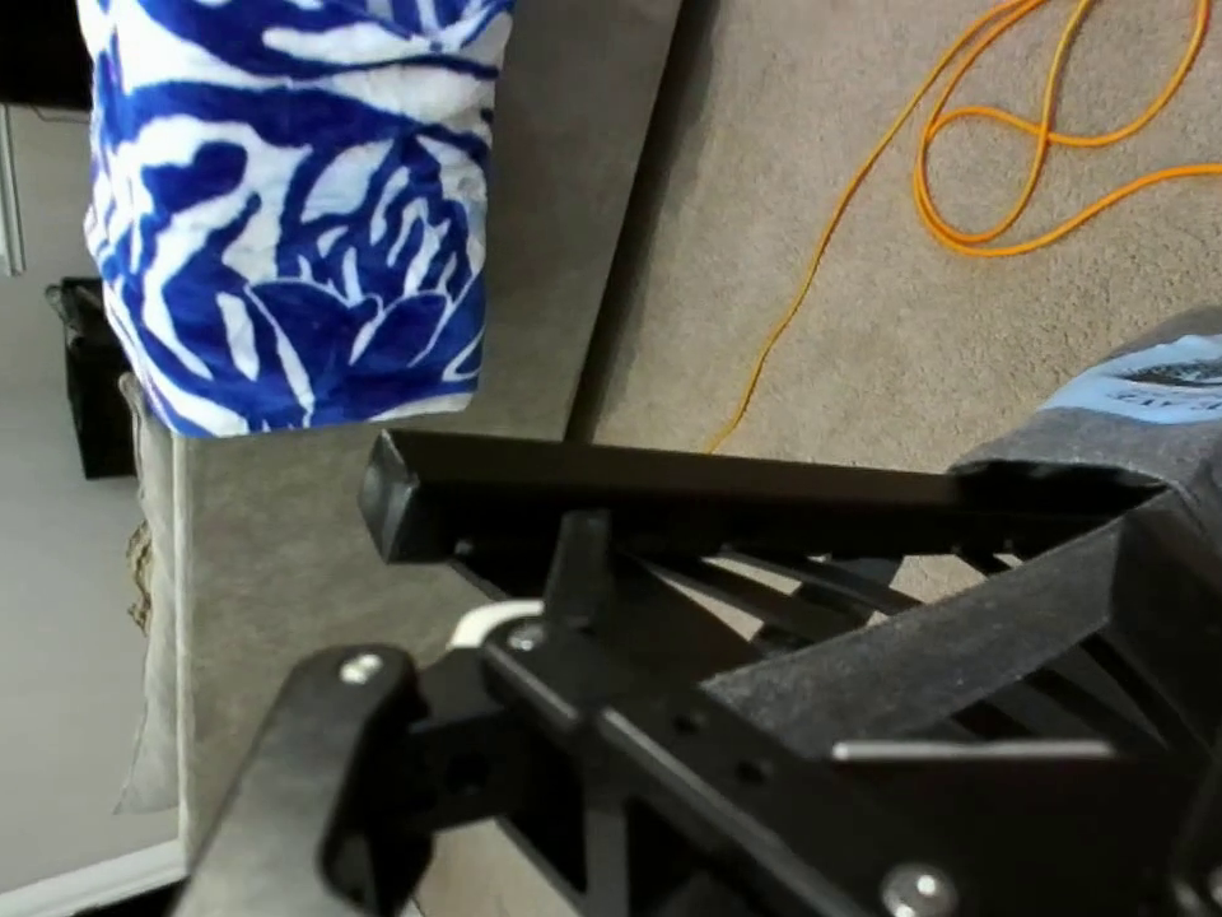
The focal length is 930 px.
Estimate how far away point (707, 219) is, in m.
1.535
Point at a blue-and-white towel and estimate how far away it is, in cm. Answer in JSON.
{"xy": [290, 122], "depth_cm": 100.0}
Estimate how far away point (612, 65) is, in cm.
134.6
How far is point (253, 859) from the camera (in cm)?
8.0
